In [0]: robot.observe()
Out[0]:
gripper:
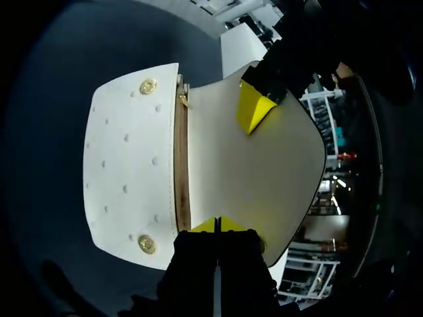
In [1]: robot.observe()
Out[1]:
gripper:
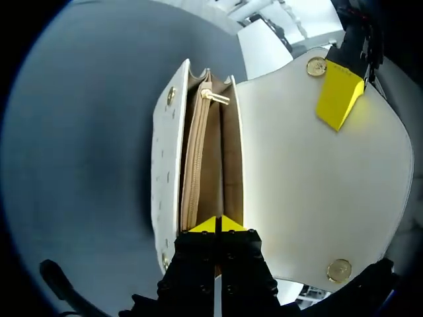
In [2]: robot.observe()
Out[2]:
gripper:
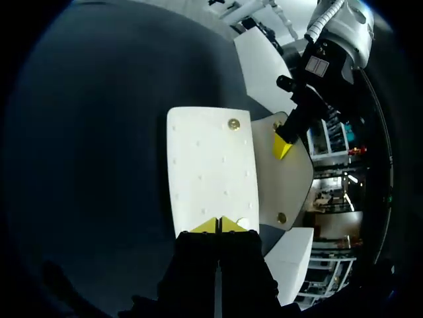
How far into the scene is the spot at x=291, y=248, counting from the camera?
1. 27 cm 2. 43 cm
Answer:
2.
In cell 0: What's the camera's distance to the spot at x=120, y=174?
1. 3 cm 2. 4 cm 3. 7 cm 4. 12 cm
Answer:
4.
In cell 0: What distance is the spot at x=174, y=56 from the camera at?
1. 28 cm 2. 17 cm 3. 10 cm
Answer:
1.
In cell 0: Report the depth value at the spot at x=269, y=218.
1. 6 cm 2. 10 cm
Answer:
2.
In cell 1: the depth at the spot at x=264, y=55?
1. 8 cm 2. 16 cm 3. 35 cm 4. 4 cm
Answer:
3.
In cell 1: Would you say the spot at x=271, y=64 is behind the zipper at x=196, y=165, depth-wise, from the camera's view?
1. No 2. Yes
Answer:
2.
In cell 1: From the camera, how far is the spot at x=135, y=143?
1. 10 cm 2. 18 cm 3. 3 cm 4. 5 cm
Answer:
2.
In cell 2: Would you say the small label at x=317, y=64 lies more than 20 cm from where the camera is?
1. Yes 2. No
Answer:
2.
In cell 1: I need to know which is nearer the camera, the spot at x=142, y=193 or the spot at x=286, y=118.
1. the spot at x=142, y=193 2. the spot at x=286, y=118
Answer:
2.
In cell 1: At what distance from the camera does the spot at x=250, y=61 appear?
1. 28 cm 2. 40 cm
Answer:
2.
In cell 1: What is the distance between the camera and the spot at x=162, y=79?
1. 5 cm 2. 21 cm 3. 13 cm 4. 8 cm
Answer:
2.
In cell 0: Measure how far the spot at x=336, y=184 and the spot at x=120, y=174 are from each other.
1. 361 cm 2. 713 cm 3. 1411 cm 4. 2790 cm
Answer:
1.
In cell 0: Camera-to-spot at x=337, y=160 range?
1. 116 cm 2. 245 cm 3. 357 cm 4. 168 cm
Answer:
4.
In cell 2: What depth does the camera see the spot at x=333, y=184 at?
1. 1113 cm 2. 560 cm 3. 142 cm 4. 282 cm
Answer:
4.
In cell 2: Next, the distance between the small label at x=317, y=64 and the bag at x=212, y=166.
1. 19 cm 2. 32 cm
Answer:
1.
